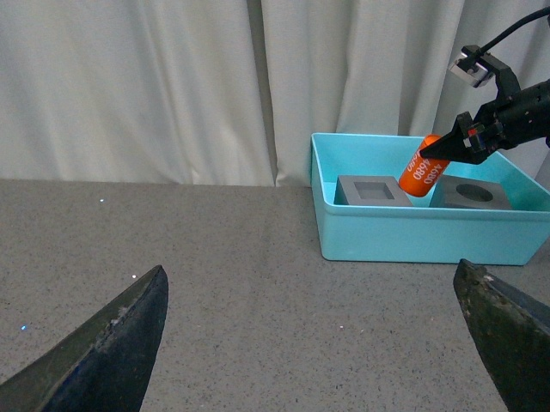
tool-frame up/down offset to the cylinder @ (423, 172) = down: 0.124 meters
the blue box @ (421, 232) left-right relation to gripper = right
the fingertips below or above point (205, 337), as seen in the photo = above
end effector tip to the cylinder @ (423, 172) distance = 0.430 meters
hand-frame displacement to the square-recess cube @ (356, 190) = right: 0.108 meters; down: 0.155 meters; forward: 0.363 meters
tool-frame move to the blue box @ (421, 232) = right: 0.183 meters; down: 0.181 meters; forward: 0.294 meters
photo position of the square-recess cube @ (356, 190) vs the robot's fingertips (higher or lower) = higher
